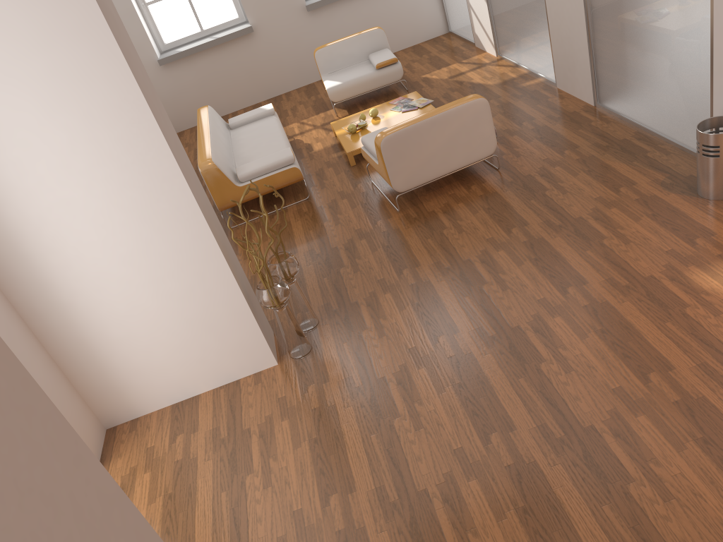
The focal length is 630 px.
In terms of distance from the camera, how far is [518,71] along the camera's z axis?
6.81 metres

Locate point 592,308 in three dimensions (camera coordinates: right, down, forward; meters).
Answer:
(1.27, 0.20, 3.43)

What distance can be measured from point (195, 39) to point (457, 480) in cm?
768

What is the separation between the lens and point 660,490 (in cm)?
247

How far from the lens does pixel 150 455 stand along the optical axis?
11.6 feet

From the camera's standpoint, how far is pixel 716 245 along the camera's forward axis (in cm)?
355

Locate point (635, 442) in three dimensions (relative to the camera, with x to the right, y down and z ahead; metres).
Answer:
(1.17, 0.73, 2.68)

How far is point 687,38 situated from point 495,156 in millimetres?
1518

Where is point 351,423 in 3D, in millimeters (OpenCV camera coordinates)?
(-50, 796, 3261)

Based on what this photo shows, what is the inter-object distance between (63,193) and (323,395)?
1.71 meters

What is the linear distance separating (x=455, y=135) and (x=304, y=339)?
2040 millimetres

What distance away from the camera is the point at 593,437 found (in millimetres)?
2762

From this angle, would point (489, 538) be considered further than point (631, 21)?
No

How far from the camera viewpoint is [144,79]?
3091 mm

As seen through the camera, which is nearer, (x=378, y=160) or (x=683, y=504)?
(x=683, y=504)

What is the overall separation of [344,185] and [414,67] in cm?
312

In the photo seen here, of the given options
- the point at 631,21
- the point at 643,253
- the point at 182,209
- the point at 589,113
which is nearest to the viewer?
the point at 182,209

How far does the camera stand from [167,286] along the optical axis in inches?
136

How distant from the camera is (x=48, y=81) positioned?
283cm

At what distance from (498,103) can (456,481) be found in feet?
14.5

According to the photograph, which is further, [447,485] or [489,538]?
[447,485]

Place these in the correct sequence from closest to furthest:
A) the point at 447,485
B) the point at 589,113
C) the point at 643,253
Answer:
1. the point at 447,485
2. the point at 643,253
3. the point at 589,113

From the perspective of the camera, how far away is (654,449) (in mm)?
2624
